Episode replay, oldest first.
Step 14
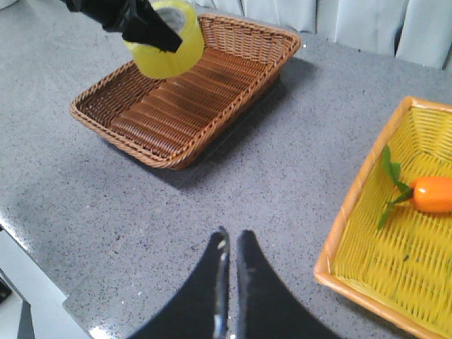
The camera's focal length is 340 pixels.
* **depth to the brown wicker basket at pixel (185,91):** 24.2 inches
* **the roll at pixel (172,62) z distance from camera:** 18.7 inches
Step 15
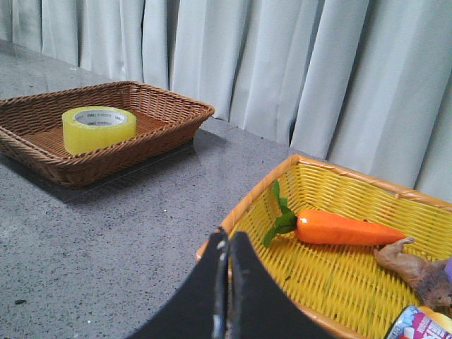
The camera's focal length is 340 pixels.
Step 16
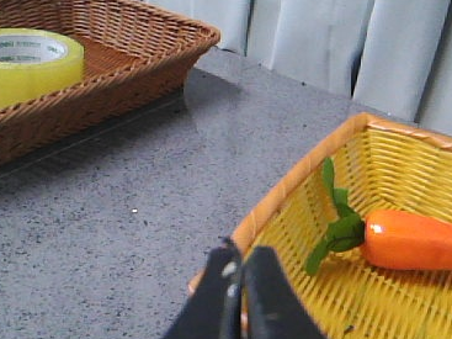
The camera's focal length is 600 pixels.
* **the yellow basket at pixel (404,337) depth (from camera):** 15.0 inches
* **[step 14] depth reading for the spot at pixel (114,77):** 23.0 inches
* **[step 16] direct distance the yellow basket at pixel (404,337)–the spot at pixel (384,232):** 2.7 inches
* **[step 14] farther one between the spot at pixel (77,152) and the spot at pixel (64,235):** The spot at pixel (77,152)
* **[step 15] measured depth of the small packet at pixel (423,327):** 11.2 inches
